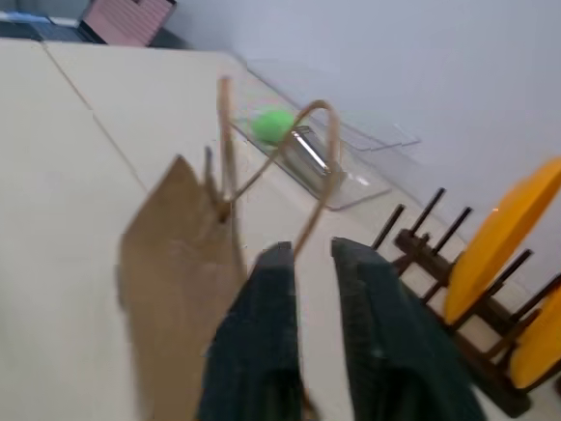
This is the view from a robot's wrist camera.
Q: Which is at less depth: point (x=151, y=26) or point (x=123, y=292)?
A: point (x=123, y=292)
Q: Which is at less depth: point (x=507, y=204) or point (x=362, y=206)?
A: point (x=507, y=204)
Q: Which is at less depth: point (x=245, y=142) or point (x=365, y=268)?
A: point (x=365, y=268)
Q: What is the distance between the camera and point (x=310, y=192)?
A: 51.4 centimetres
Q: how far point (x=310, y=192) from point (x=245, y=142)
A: 12.5 centimetres
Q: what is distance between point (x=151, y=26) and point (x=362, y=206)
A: 71.5 centimetres
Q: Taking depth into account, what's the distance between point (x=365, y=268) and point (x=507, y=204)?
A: 27.8 centimetres
